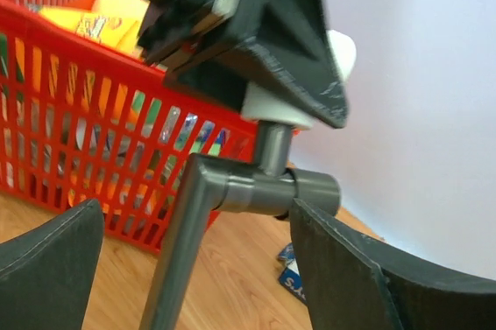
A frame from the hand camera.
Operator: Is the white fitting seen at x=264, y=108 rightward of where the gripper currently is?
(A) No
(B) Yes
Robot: (B)
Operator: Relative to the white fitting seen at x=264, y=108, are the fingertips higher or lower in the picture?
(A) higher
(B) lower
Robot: (B)
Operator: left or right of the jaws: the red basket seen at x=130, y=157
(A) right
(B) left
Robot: (B)
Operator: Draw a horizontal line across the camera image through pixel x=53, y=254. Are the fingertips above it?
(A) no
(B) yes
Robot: (B)
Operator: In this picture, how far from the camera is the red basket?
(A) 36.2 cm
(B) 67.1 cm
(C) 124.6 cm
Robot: (A)
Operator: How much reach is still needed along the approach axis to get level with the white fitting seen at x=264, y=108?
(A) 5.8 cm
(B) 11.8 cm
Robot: (A)
